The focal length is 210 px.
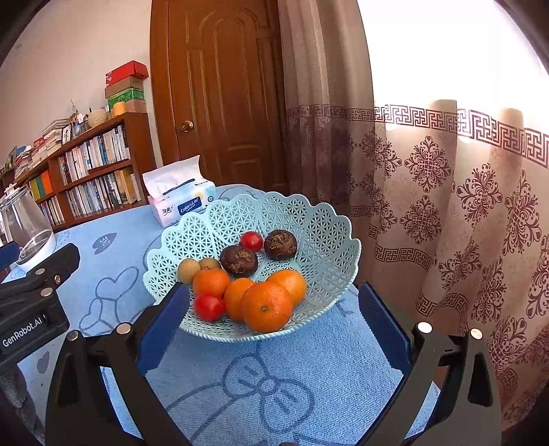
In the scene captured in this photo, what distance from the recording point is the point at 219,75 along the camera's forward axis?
37.72 inches

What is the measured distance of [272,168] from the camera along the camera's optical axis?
123.3 cm

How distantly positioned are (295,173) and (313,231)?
2.551ft

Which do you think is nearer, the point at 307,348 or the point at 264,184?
the point at 307,348

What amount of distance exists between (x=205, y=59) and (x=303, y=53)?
0.635m

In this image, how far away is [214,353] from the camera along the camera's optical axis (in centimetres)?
15.1

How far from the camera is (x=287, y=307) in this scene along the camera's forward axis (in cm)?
13.9

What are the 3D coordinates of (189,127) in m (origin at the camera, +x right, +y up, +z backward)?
(-0.484, 0.572, -1.076)

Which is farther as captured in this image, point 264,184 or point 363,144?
point 264,184

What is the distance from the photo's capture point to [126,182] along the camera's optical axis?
3.151 feet

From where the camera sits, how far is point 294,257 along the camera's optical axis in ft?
0.826

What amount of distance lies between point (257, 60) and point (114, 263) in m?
1.215

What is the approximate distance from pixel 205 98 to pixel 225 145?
0.316 meters

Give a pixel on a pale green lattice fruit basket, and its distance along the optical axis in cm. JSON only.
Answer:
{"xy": [318, 219], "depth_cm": 25.1}

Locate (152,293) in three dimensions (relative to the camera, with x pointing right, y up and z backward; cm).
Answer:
(-10.2, -5.9, -15.2)

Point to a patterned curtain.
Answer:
(463, 205)

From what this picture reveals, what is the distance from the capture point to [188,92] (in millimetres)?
982

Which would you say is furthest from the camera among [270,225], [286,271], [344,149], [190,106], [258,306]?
[190,106]

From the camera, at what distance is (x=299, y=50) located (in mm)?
634
